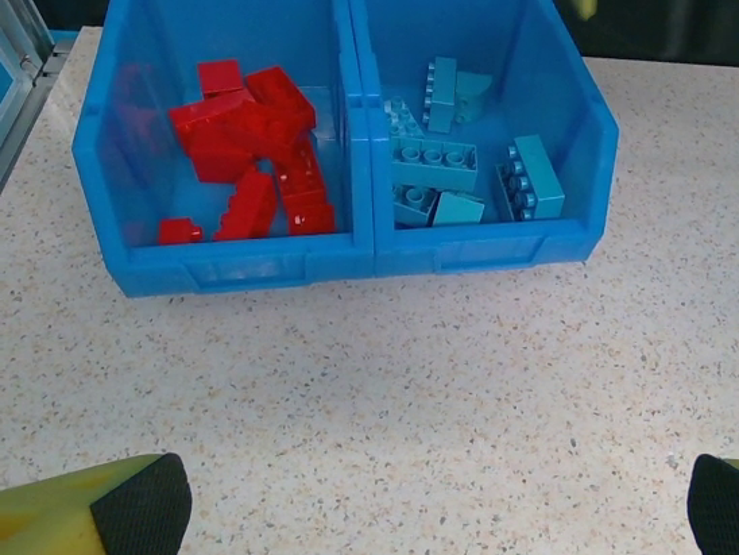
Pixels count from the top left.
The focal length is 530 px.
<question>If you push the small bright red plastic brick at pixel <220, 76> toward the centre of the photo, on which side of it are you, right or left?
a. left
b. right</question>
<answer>a</answer>
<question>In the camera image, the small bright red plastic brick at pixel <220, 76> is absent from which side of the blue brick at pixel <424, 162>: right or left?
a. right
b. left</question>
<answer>a</answer>
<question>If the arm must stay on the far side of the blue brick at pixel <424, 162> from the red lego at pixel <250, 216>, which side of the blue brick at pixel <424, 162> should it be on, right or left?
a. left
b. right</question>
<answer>b</answer>
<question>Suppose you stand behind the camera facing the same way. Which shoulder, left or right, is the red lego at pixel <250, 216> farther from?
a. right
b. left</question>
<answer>a</answer>
